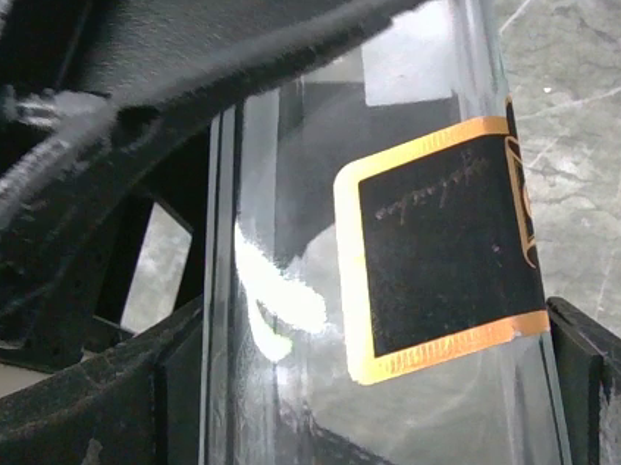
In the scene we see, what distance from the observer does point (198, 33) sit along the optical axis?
124 mm

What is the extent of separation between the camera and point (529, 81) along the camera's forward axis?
15.34 inches

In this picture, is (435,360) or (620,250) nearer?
(435,360)

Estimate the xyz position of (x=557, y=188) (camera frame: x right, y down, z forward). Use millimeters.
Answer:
(154, -28, 380)

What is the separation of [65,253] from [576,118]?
1.117 feet

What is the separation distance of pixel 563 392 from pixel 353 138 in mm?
67

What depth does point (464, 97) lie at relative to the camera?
12.8 centimetres

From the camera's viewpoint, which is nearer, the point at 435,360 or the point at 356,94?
the point at 435,360

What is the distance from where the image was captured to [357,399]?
11.1 cm

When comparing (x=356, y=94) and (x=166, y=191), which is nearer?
(x=356, y=94)

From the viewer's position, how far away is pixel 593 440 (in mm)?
102

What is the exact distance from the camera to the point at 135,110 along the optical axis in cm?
11.2

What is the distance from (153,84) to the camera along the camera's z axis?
11.5 cm

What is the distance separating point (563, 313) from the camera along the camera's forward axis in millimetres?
122

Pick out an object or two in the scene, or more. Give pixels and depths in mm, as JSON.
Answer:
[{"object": "wine bottle", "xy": [386, 321], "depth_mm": 113}]

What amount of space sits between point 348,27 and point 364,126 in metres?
0.020

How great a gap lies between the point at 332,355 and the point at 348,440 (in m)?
0.015

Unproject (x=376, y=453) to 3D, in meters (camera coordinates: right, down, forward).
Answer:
(0.011, 0.038, 0.108)
